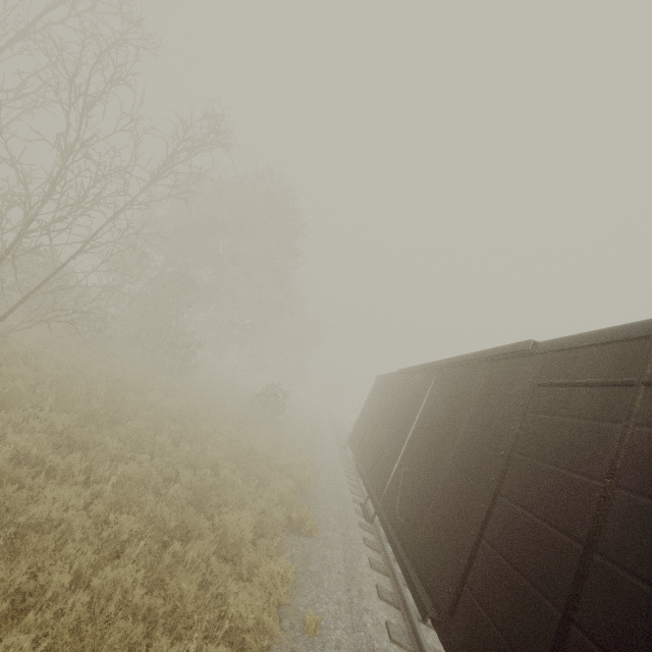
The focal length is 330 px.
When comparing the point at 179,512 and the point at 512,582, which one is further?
the point at 179,512

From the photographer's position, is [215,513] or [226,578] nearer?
[226,578]

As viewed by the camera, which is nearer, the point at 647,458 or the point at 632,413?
the point at 647,458

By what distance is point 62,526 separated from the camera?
436cm

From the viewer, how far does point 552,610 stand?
8.29ft

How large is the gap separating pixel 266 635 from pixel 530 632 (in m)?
3.59

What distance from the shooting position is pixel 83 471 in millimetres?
5586

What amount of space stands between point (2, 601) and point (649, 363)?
6696 mm

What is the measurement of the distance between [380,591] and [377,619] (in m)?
0.85

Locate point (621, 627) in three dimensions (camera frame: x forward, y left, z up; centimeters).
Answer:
(206, -187, -190)

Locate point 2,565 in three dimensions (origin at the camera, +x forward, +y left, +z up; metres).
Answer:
(3.56, 3.53, -2.62)

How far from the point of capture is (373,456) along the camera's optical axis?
32.3 ft

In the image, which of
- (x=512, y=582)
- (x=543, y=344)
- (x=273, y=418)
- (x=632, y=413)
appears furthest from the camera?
(x=273, y=418)

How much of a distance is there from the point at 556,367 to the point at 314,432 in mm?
21618

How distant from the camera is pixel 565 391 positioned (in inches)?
138

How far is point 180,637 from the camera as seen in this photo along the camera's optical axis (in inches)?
158

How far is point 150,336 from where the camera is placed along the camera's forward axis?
18.4 m

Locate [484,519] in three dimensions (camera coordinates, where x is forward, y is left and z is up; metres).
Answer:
(3.72, -1.81, -2.20)

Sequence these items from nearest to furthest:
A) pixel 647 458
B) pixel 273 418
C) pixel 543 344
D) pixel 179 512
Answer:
pixel 647 458 → pixel 543 344 → pixel 179 512 → pixel 273 418

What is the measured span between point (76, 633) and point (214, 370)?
1076 inches

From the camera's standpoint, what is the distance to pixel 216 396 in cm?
1812
